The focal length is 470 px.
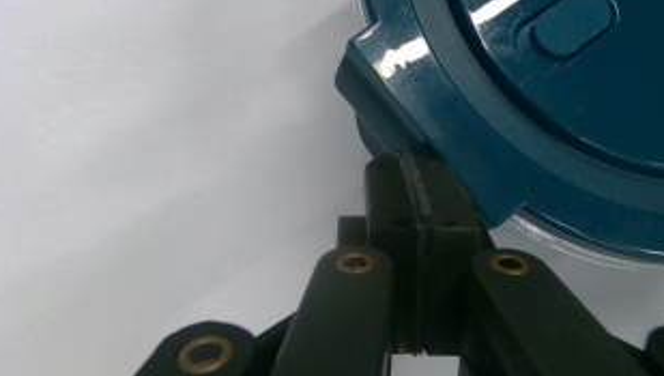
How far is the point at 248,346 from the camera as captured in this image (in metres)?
0.062

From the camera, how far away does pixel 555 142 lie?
0.321 ft

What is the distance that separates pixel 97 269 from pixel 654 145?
0.154m

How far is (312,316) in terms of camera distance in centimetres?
6.6

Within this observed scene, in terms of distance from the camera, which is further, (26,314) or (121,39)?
(121,39)

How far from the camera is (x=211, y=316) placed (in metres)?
0.147

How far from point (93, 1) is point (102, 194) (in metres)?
0.069

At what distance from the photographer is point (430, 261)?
0.267ft

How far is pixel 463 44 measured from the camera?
101mm

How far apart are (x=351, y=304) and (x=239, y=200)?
0.312ft

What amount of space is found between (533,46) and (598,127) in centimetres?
2.3

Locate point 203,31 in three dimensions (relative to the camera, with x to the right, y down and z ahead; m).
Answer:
(-0.045, -0.055, 0.171)

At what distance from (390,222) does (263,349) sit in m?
0.032

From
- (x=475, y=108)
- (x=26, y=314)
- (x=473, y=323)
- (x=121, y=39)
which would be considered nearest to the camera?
(x=473, y=323)

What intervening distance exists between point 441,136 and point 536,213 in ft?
0.083

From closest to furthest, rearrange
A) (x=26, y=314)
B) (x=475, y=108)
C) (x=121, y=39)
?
(x=475, y=108), (x=26, y=314), (x=121, y=39)

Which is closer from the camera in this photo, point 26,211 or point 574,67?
point 574,67

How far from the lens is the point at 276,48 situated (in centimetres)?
17.2

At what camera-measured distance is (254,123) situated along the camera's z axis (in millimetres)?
164

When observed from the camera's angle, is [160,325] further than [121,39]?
No

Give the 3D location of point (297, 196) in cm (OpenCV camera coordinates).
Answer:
(-1.1, 0.3, 15.8)

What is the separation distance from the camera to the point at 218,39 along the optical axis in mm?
171

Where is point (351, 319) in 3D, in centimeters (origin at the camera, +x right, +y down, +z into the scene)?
(0.3, 1.8, 6.5)
